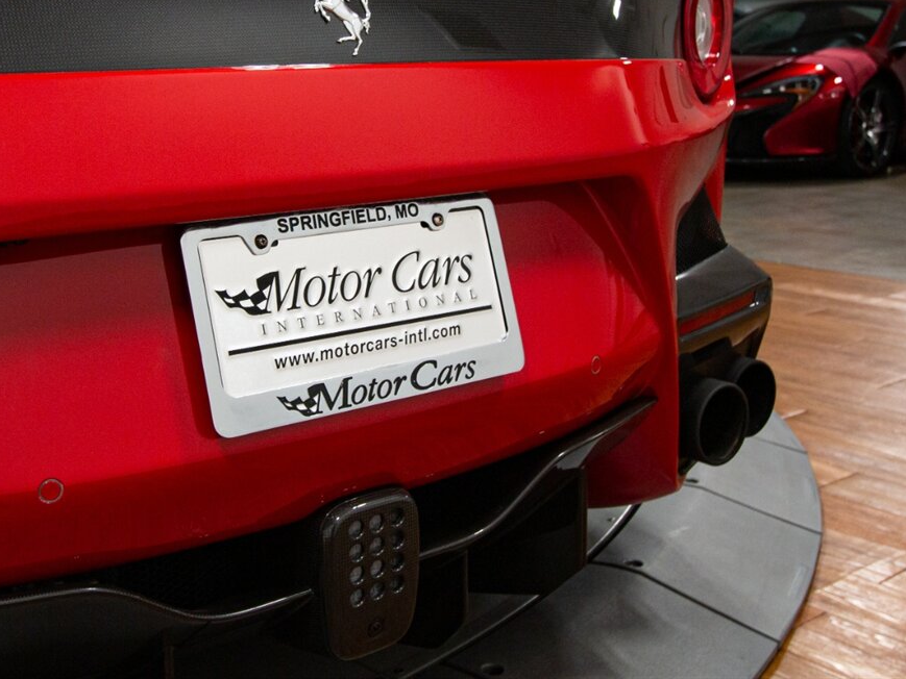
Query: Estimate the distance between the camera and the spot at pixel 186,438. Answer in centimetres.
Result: 173
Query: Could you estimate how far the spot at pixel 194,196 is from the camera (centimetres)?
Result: 170
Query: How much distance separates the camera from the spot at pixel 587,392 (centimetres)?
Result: 200
